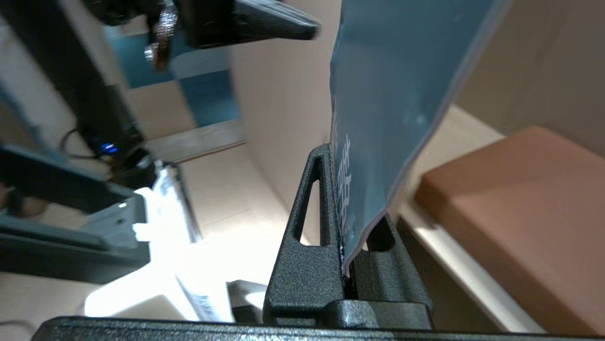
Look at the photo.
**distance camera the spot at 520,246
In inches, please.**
Approximately 21.1 inches.

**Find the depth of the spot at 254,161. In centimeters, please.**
Roughly 149.4 centimeters from the viewpoint.

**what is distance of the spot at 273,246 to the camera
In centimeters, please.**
The depth is 115.6 centimeters.

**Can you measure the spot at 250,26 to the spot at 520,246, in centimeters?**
Around 57.9 centimeters.

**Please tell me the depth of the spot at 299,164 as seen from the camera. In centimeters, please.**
The camera is 94.7 centimeters from the spot at 299,164.

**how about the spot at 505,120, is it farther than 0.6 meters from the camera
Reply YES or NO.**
YES.

